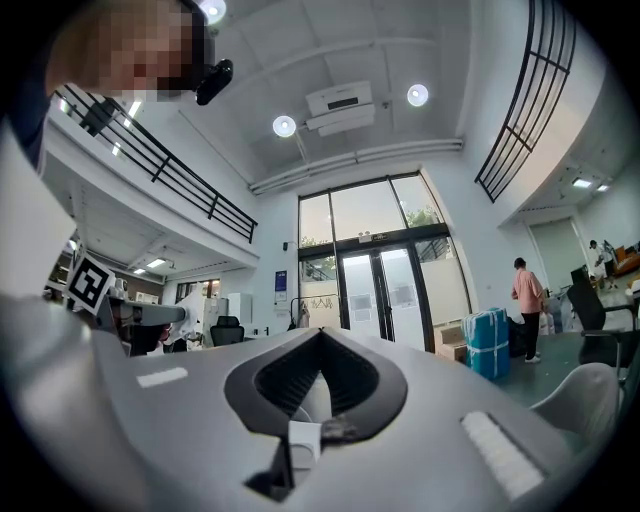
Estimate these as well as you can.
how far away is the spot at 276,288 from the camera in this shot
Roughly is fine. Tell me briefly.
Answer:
Maybe 304 cm.
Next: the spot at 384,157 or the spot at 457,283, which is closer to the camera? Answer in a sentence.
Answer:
The closer one is the spot at 457,283.
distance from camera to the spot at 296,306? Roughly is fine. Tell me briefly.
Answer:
About 292 cm.
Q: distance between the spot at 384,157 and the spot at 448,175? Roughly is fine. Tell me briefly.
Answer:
Roughly 157 cm in a straight line.
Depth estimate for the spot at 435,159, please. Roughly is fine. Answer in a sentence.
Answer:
It's 285 cm away.
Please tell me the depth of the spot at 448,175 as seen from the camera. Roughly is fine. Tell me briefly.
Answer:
Roughly 262 cm from the viewpoint.
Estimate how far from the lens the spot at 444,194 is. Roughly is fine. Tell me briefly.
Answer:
255 cm from the camera.
